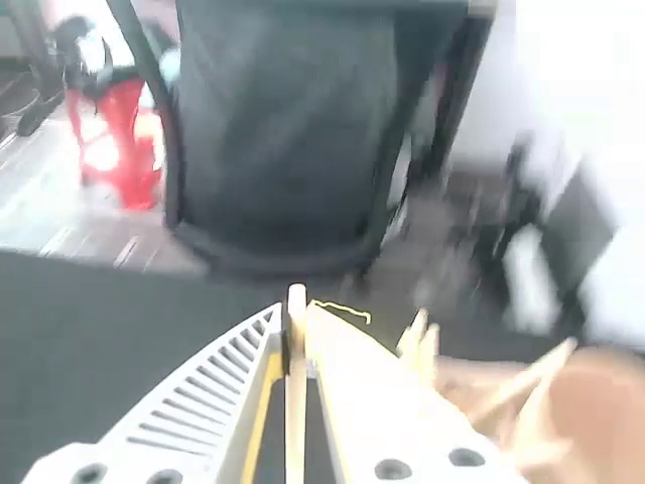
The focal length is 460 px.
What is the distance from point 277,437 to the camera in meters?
0.394

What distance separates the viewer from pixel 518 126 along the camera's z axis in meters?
1.461

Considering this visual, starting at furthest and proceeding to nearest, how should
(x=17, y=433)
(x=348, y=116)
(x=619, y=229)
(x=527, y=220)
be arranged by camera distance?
1. (x=527, y=220)
2. (x=619, y=229)
3. (x=348, y=116)
4. (x=17, y=433)

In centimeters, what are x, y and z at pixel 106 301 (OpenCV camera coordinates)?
(-21.0, 6.7, 47.1)

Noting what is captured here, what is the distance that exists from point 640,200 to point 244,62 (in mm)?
863

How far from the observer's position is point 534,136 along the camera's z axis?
138.1 cm

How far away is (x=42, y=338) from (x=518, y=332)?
47.7 centimetres

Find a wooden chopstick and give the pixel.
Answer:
(296,424)

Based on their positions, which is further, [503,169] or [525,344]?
[503,169]

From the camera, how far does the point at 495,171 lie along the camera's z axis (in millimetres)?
1615

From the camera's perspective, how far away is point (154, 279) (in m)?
0.495

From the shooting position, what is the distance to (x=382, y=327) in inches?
19.23

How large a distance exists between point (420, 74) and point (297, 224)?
1.024 ft

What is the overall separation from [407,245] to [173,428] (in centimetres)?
148.5

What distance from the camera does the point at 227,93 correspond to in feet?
2.037

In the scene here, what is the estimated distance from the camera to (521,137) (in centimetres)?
145.9

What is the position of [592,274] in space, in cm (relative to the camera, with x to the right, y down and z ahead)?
(66.5, 9.1, 109.2)

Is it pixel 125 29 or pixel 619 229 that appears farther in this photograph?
pixel 619 229
